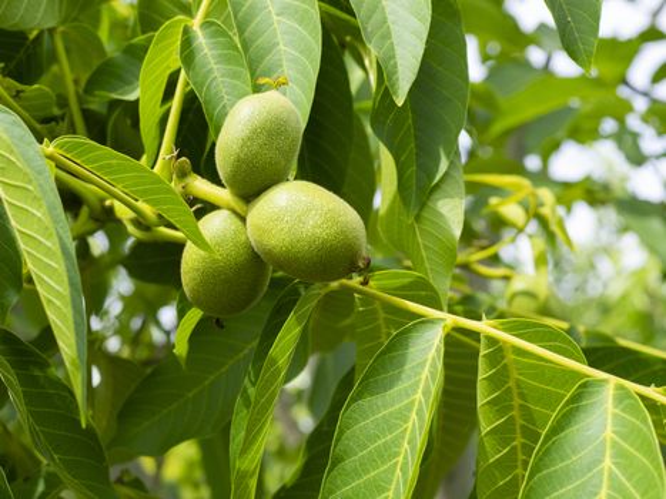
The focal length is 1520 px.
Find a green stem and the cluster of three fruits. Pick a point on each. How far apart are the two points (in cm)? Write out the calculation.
Green stem: at (103, 187), depth: about 55.0 cm
Cluster of three fruits: at (273, 215), depth: about 53.9 cm
Gap in the image plane: about 6.3 cm
Depth gap = 55.0 - 53.9 = 1.1 cm
Distance = sqrt(gap in the image plane^2 + depth gap^2) = sqrt(6.3^2 + 1.1^2) = 6.4 cm
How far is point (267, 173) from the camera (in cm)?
55.6
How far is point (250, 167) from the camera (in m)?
0.55
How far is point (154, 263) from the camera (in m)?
0.72
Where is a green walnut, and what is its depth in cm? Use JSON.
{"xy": [307, 233], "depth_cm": 53.5}
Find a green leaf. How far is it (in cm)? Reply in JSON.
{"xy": [328, 123], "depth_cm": 64.7}
